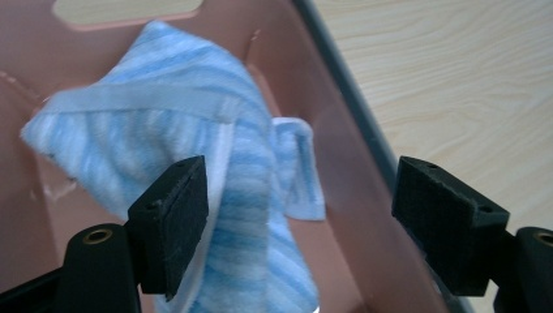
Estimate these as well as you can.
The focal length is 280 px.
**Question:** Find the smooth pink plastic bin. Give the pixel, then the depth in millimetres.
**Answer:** (339, 131), 178 mm

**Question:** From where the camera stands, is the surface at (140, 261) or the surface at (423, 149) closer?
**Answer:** the surface at (140, 261)

